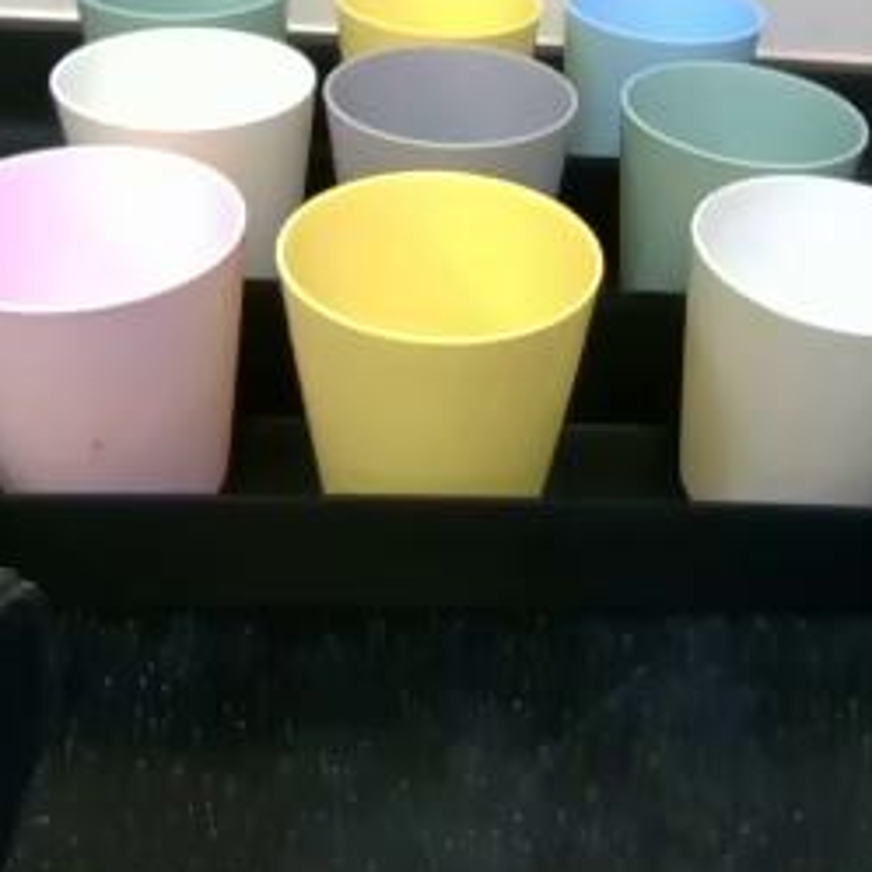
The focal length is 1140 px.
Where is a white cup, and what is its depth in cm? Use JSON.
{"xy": [845, 281], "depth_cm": 29.5}
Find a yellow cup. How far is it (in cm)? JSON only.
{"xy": [439, 260], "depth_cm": 29.5}
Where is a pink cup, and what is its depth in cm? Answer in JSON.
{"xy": [75, 243], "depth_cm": 27.9}
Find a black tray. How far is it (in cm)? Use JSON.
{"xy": [604, 544], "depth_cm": 26.7}
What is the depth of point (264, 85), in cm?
34.8
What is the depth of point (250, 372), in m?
0.329
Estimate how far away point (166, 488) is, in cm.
27.2
